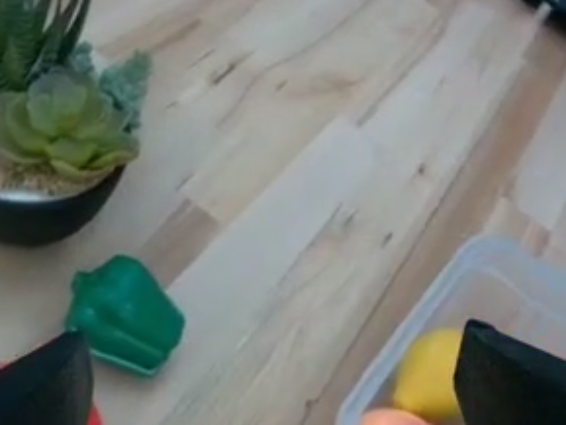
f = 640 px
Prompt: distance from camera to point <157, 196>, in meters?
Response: 0.374 meters

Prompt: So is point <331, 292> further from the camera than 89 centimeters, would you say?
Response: No

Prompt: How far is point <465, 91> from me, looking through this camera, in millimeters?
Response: 556 millimeters

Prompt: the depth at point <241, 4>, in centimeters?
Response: 52.4 centimeters

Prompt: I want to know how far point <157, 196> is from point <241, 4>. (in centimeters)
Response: 22.2 centimeters

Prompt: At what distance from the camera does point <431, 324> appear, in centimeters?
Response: 38.7 centimeters

